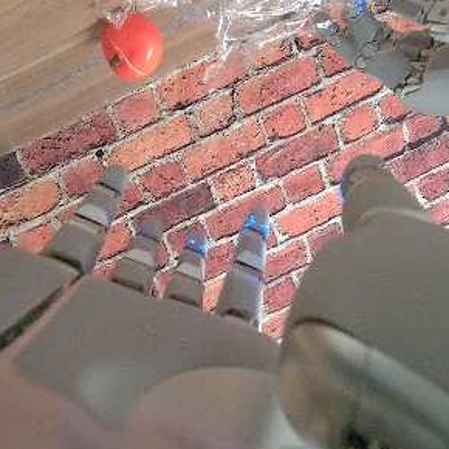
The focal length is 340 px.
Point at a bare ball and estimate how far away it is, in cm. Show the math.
Location: (129, 42)
Edge pixels: (106, 61), (160, 34)
Apparent size = √((160 − 106)² + (61 − 34)²) = 60 px
True size ≈ 5.7 cm
Distance = focal length × true size ÷ apparent size = 340 × 5.7 ÷ 60 = 32.3 cm
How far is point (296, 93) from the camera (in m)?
0.72
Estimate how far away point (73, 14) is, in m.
0.29
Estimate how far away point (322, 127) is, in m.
0.74
